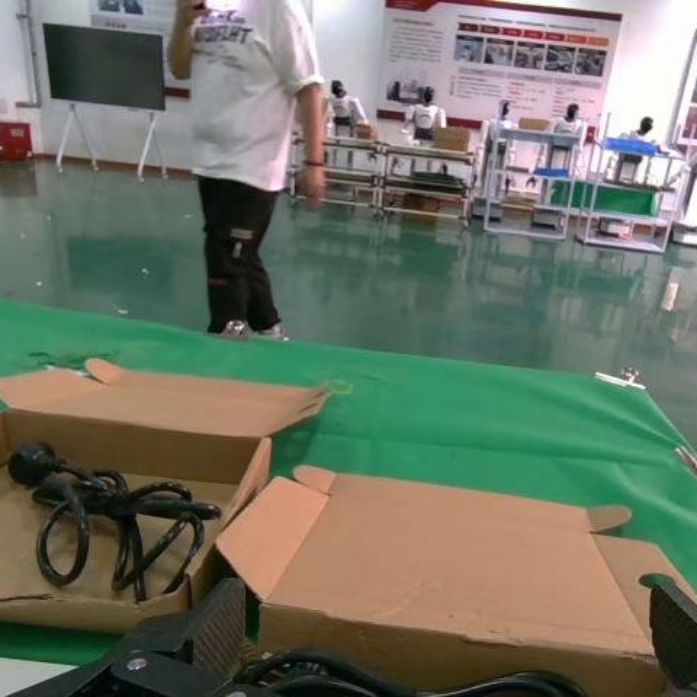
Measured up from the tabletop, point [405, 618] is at 47 mm.
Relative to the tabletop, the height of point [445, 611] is 45 mm.
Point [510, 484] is 0 mm above the tabletop.
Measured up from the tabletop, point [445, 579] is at 37 mm.
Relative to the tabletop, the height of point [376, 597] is 44 mm.
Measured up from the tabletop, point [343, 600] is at 45 mm.
